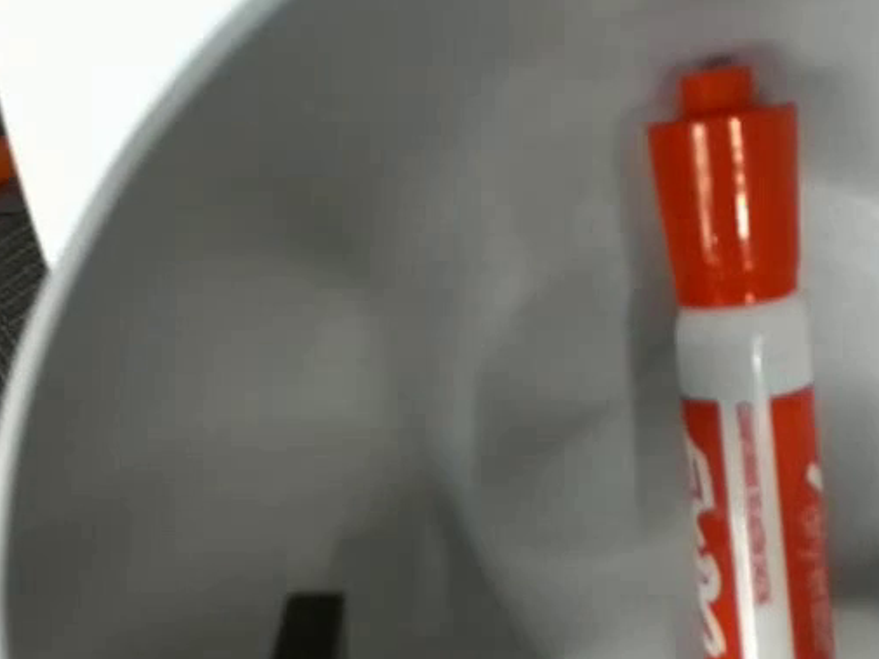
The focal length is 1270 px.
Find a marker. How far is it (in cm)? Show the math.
Position in the image: (758, 532)
Edges: (692, 503), (822, 493)
Apparent span = sqrt((822 - 692)**2 + (503 - 493)**2) = 130 px
Actual span ~ 1.7 cm
Depth = focal length * actual span / apparent span = 1270 * 1.7 / 130 = 16.6 cm
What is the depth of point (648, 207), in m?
0.17
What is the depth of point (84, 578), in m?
0.13
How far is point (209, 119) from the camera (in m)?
0.11
